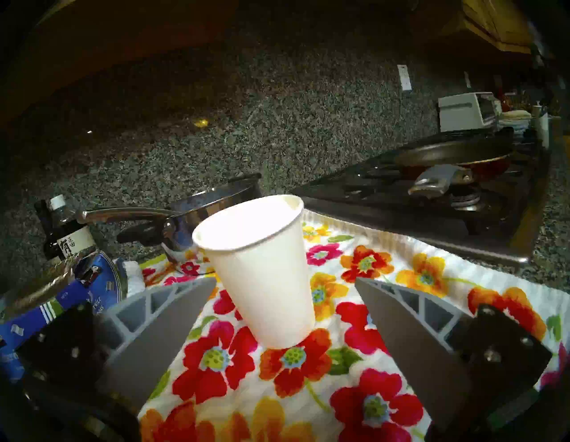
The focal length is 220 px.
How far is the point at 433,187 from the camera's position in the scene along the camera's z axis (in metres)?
0.142

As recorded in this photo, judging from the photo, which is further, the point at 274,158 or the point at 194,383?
the point at 274,158

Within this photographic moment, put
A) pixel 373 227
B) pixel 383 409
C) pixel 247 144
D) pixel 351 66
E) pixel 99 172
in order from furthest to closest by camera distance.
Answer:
pixel 351 66
pixel 247 144
pixel 99 172
pixel 373 227
pixel 383 409

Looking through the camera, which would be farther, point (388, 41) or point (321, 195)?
point (388, 41)

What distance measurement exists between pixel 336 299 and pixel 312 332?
0.132ft

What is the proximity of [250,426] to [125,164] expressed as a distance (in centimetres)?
55.0

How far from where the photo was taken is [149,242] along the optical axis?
0.269 m

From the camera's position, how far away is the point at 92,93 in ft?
1.270

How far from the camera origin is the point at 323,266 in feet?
0.854

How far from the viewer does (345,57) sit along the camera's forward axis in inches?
26.36

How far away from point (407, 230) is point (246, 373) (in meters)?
0.240

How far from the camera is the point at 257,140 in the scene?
589 mm

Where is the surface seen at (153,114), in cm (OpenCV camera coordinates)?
(-30.7, -25.2, 46.3)

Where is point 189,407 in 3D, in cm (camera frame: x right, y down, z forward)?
(-6.9, 13.5, 13.3)

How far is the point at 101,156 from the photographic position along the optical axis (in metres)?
0.427

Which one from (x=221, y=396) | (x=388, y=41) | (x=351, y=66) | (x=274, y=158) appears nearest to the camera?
(x=221, y=396)

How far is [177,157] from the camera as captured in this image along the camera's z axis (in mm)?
506

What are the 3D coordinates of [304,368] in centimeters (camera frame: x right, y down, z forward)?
(1.5, 10.6, 14.7)

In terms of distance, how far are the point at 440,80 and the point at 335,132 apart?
82.0cm

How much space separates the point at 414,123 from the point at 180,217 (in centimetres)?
103.4

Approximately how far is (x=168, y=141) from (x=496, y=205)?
62.0 centimetres

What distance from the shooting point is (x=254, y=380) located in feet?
0.479

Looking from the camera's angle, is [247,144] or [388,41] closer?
[247,144]
